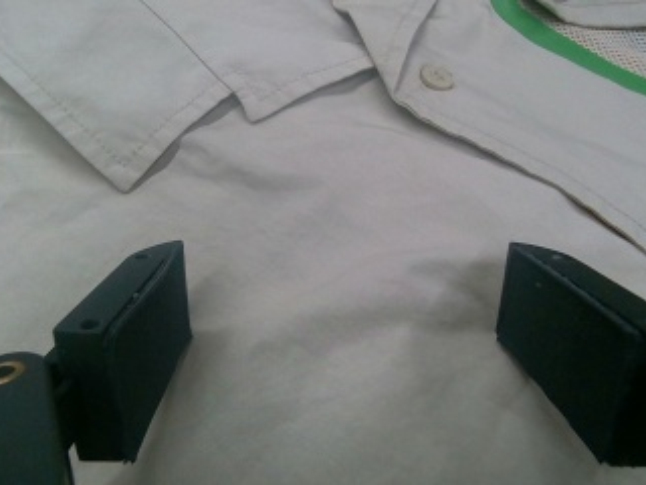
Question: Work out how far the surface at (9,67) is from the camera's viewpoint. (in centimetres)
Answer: 12.1cm

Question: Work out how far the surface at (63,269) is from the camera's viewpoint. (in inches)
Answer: 4.2in

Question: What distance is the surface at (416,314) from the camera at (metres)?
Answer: 0.100m

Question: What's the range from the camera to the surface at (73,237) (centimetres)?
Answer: 11.0cm

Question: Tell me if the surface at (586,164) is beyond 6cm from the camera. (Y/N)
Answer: Y

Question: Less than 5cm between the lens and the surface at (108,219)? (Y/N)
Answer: N

